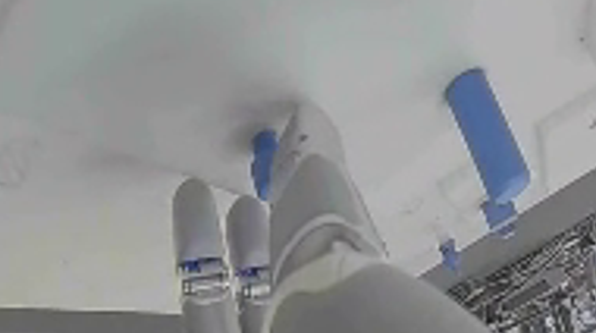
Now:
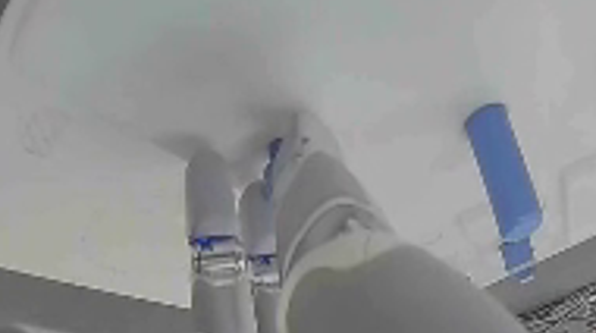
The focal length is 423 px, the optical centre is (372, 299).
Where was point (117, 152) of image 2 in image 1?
[96, 169]
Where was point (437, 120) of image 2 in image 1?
[418, 92]
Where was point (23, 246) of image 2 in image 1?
[4, 282]
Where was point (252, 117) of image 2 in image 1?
[239, 113]
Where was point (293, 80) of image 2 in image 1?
[273, 69]
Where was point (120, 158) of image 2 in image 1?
[99, 175]
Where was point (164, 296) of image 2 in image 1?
[152, 306]
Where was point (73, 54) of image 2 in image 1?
[44, 75]
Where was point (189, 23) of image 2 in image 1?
[165, 25]
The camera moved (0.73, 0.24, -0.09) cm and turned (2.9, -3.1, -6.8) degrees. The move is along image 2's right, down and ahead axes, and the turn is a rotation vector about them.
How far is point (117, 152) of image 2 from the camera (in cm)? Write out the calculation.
Match in image 1: (96, 169)
Lens distortion: too large to triangulate
Depth by eye ~ 11.8 cm
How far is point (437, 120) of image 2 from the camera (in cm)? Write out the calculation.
Match in image 1: (418, 92)
Lens distortion: too large to triangulate
Depth by eye ~ 14.9 cm
